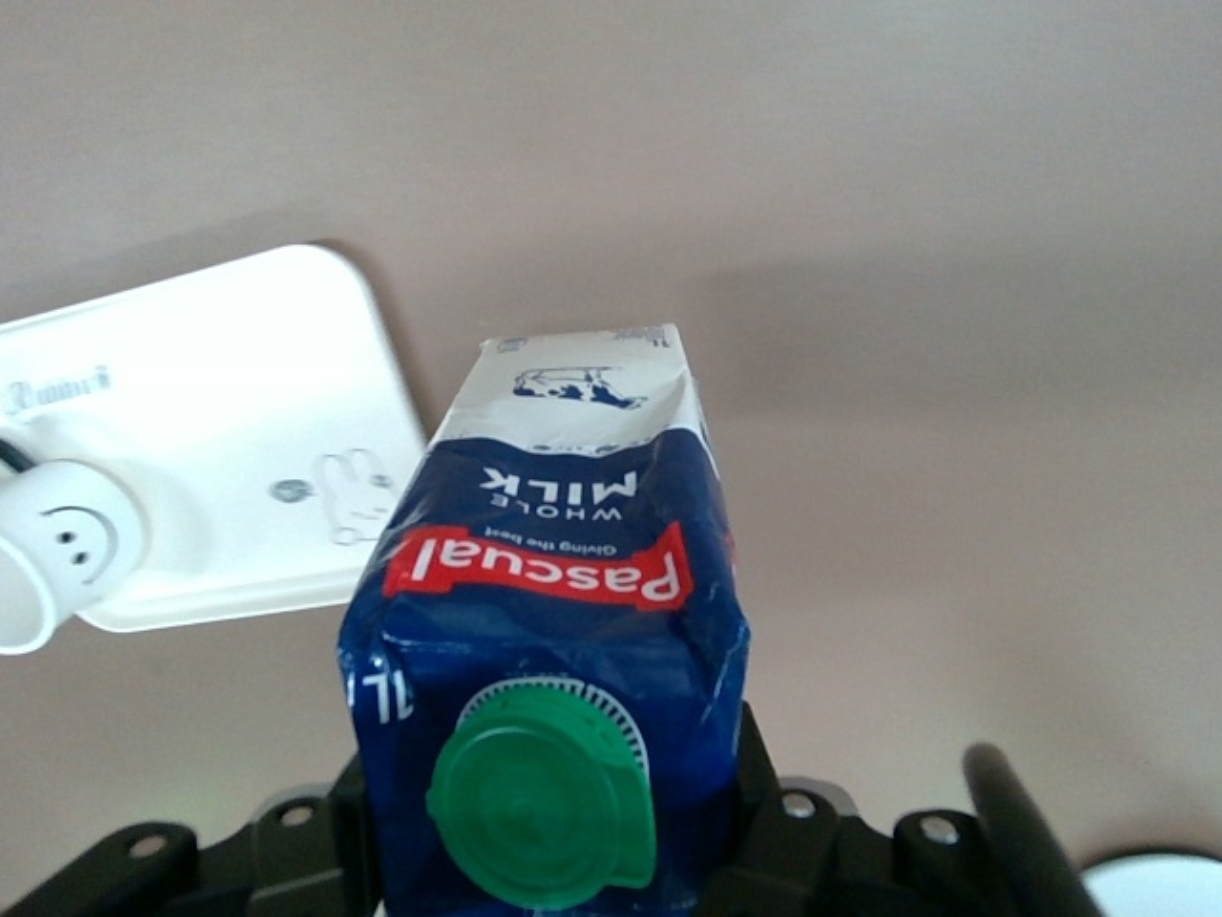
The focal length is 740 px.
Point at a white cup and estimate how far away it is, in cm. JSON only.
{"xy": [56, 556], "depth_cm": 42.1}
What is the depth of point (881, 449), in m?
0.40
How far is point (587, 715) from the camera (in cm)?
11.0
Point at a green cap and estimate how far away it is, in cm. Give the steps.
Location: (545, 793)
Edge pixels: (427, 809), (650, 779)
Apparent size = √((650 - 427)² + (809 - 779)²) = 225 px
True size ≈ 3.4 cm
Distance from the camera = focal length · true size / apparent size = 740 · 3.4 / 225 = 11.2 cm
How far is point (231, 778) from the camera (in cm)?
59.8
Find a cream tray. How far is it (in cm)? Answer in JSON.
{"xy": [230, 383], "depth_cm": 43.7}
